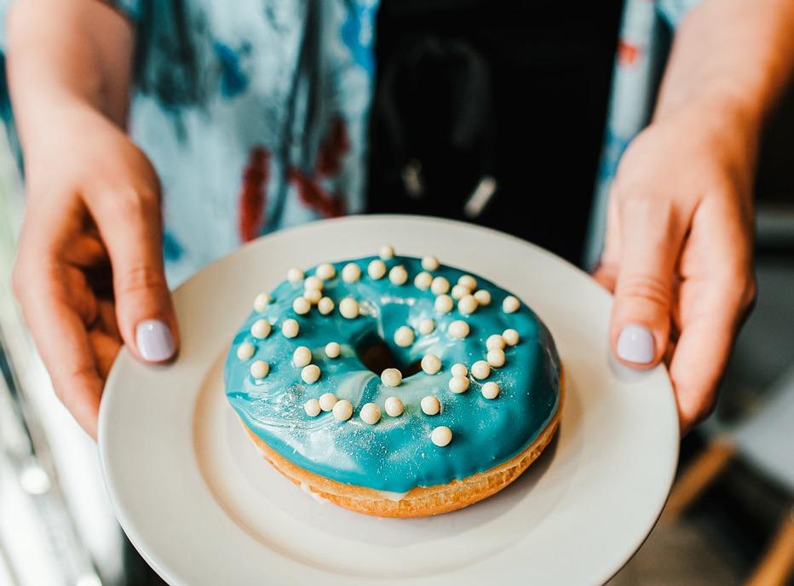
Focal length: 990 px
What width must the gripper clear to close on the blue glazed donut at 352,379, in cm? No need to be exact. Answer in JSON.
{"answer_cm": 9}
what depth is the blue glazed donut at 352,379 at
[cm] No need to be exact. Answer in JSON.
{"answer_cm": 27}
